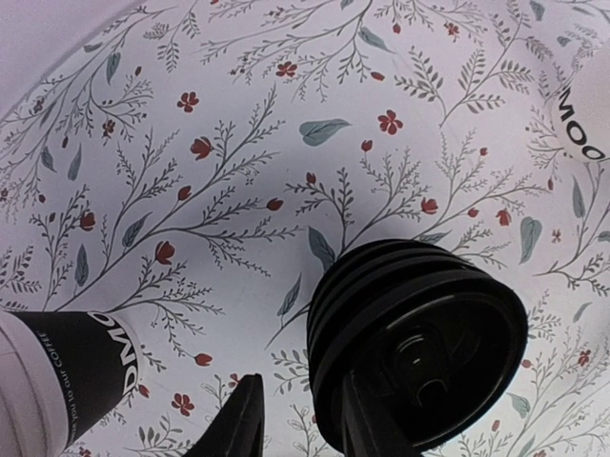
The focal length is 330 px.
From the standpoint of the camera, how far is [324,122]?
0.204m

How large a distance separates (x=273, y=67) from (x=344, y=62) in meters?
0.051

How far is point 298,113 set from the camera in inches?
8.11

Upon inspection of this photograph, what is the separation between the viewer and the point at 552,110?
0.192 metres

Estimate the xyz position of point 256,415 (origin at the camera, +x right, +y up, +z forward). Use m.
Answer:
(-0.014, -0.058, 0.086)

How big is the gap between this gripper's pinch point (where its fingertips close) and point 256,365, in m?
0.106

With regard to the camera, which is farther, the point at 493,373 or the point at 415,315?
the point at 493,373

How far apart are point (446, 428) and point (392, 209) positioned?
12.8 centimetres

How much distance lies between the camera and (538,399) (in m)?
0.171

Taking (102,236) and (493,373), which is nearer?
(493,373)

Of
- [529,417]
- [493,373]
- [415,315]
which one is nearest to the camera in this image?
[415,315]

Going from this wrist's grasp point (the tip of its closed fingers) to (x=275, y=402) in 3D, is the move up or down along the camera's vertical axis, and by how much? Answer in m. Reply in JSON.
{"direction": "down", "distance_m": 0.062}

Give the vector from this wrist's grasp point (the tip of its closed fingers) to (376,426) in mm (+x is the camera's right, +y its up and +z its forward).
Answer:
(17, 5, -30)

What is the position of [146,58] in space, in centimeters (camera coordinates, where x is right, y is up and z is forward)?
(-12.8, 13.6, 22.2)

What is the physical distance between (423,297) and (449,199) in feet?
0.403

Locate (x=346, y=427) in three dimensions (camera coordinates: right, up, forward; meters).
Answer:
(0.014, -0.064, 0.088)

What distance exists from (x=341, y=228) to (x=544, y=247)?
0.483 feet

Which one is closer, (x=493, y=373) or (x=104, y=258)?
(x=493, y=373)

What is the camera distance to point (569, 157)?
0.190 meters

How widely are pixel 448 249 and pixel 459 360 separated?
8.2 cm

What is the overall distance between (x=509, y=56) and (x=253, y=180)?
0.226 metres

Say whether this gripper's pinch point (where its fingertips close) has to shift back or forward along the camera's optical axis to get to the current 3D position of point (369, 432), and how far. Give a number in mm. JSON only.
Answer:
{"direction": "back", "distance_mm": 31}

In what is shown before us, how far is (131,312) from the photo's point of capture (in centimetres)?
19.8

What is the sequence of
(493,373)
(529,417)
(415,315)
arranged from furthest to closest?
1. (529,417)
2. (493,373)
3. (415,315)

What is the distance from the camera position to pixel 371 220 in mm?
195

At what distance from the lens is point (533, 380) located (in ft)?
0.568

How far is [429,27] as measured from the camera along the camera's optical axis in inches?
8.23
